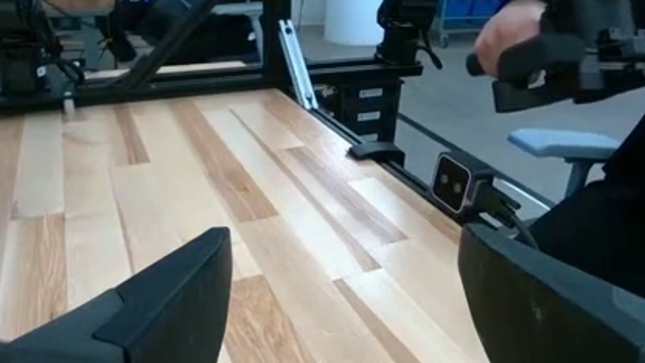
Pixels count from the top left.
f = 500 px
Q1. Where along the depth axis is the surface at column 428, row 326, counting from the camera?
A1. ~34.6 centimetres

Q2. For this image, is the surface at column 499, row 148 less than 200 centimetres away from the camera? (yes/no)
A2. no

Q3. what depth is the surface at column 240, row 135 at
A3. ~62.3 centimetres

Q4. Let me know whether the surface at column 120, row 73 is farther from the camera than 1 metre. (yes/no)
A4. no

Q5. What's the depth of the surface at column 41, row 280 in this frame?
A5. ~36.1 centimetres

